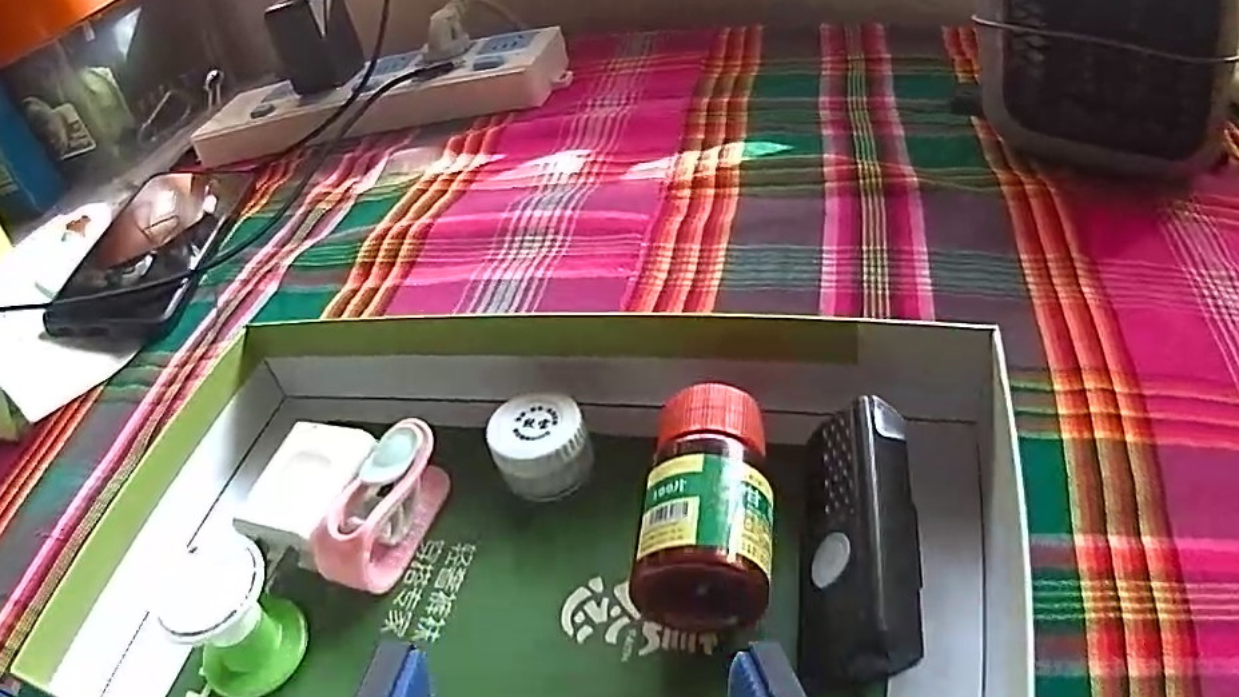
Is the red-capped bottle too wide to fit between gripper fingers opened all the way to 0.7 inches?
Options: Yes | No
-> Yes
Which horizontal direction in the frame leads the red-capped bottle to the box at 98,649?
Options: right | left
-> left
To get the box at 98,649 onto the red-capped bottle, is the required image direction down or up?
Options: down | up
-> up
